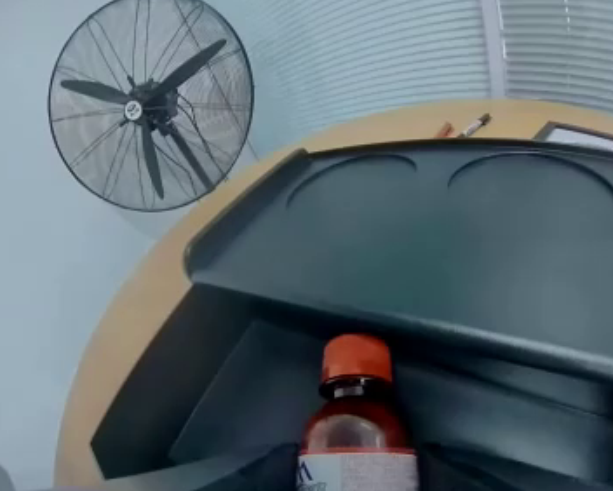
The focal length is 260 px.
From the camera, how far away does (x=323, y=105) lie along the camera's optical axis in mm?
927

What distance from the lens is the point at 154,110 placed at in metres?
0.861

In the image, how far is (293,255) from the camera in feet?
0.424

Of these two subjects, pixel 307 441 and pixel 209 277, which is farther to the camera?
pixel 209 277

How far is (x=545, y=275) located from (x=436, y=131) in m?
0.413

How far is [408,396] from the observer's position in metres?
0.102

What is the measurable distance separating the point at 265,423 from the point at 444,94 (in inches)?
32.57

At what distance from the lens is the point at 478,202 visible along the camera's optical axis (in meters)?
0.105

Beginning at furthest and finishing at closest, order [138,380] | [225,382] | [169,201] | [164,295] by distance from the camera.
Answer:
[169,201]
[164,295]
[225,382]
[138,380]

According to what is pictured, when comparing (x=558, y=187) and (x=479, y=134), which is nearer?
(x=558, y=187)

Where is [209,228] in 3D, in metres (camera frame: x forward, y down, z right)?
(0.167, -0.011, -0.060)

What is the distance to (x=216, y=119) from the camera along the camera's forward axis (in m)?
0.961

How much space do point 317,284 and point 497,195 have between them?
0.300ft

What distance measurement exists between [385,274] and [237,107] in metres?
0.990

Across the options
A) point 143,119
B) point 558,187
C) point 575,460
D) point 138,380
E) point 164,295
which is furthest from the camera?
point 143,119

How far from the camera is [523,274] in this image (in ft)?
0.225

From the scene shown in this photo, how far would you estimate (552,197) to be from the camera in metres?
0.089

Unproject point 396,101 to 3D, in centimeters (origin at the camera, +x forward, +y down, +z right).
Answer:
(74.9, -44.1, 24.7)

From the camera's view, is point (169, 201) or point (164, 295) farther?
point (169, 201)

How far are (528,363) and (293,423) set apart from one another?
11.5 cm

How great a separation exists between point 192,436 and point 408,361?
145 mm

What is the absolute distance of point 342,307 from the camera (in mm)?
89

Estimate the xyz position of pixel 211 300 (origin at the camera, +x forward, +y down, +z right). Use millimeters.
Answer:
(167, 33, -62)
